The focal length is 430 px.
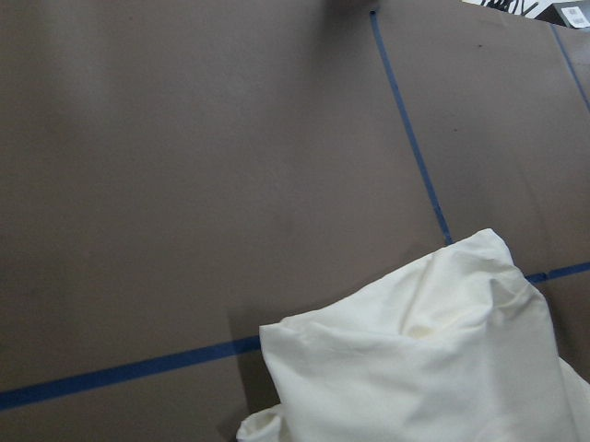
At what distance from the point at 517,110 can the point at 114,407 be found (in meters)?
0.584

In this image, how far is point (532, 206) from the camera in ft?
1.706

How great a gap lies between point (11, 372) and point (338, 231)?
0.261 meters

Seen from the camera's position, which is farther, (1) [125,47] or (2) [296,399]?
(1) [125,47]

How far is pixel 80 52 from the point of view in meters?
0.341

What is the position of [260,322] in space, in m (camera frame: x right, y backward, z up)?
(-0.027, -0.328, -0.076)

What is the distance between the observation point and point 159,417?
10.90 inches

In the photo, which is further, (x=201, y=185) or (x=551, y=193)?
(x=551, y=193)

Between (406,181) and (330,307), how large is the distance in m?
0.170

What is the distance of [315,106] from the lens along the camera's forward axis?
1.403 feet

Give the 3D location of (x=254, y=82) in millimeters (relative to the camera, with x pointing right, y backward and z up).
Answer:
(-38, -405, 134)

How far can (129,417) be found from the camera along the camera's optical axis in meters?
0.270

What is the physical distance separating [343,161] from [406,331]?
0.168 metres

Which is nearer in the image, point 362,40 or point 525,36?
point 362,40

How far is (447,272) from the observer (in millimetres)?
417

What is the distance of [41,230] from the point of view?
286 millimetres

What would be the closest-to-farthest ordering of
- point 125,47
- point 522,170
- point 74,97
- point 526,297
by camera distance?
point 74,97 < point 125,47 < point 526,297 < point 522,170

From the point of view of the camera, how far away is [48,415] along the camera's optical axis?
25.3 centimetres

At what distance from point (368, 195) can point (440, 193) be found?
0.095 metres

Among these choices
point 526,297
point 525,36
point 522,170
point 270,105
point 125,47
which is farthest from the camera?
point 525,36

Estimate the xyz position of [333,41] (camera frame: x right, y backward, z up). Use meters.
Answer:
(0.041, -0.470, 0.199)

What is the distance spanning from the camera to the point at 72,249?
11.42 inches

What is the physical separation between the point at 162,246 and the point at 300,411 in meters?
0.155
